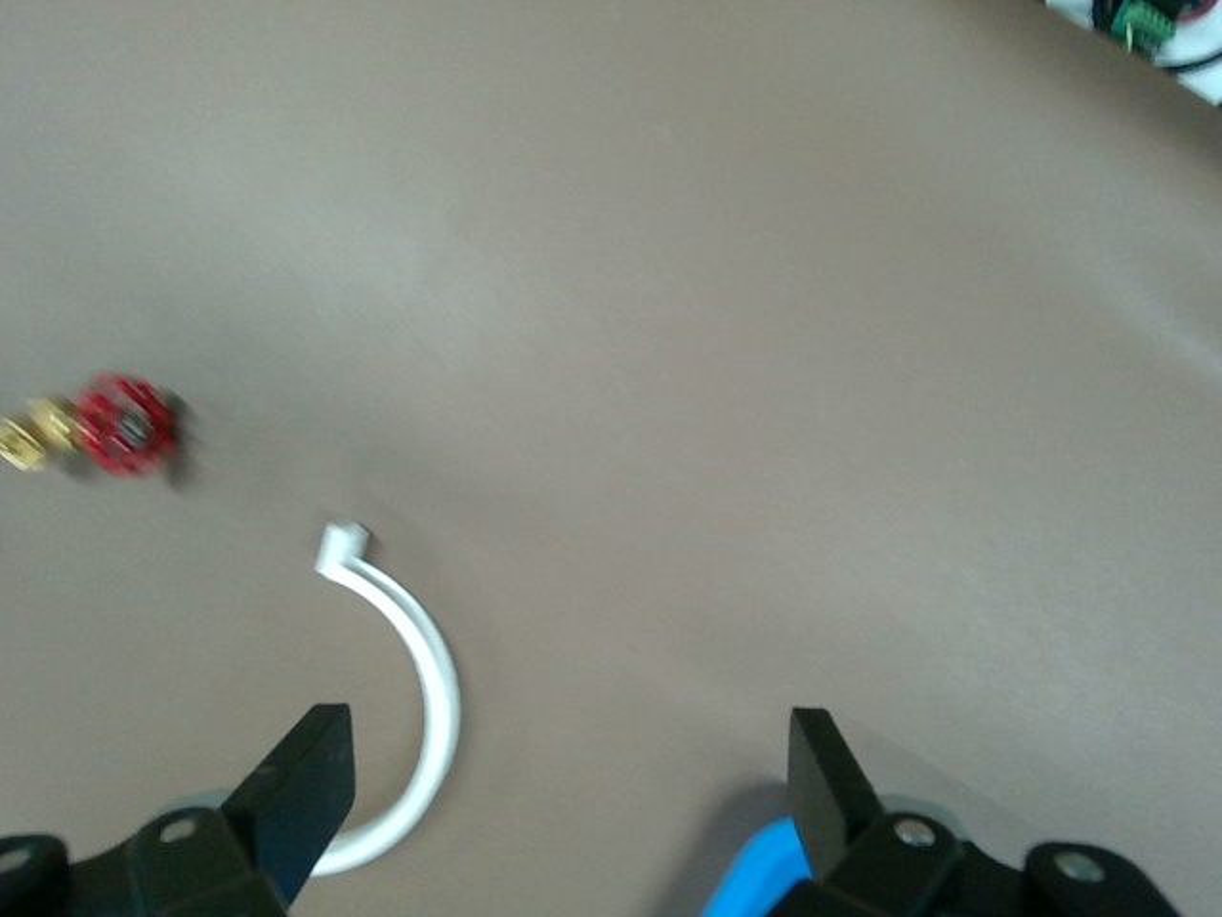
Prompt: Check this for me: is the red valve narrower than 0.1 m?
a: No
b: Yes
Response: b

Prompt: With the red valve as the goal, is the required motion of the white arc strip to the left or to the right in the image?
a: right
b: left
Response: b

